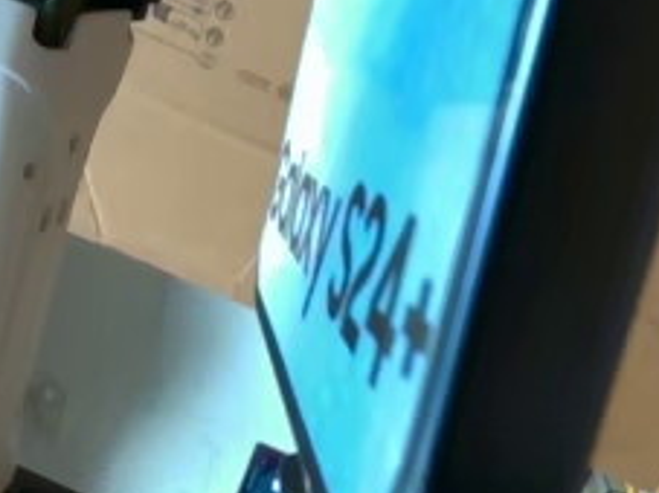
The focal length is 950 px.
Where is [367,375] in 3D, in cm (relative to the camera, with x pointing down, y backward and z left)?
(0.7, -4.8, -0.2)

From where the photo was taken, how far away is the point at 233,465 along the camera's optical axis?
173.35 inches

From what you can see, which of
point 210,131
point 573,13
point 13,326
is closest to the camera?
point 573,13

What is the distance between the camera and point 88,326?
437.3 cm

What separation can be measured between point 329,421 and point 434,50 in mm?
21

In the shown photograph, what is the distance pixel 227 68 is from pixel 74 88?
576 millimetres

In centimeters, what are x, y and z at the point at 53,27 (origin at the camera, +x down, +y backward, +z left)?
(-5.3, -23.7, 6.7)

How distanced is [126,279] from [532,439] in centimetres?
435.8

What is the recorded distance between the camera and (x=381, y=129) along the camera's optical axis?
0.059 m

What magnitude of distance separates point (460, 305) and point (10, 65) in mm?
224

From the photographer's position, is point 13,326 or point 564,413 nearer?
point 564,413

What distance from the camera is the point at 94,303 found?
14.239 ft

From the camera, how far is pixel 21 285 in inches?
10.88

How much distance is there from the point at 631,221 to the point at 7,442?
30.0 centimetres

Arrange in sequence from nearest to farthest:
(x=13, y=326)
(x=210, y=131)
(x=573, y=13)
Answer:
(x=573, y=13) → (x=13, y=326) → (x=210, y=131)

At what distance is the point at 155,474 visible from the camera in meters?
4.485

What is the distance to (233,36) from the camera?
819 millimetres

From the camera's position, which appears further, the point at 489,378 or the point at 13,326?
the point at 13,326

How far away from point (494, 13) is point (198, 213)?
833 mm

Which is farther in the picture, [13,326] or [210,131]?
[210,131]

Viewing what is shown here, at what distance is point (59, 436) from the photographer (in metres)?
4.526

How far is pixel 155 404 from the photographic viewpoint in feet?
14.456

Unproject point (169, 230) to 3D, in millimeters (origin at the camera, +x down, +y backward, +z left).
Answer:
(-13, -876, 146)
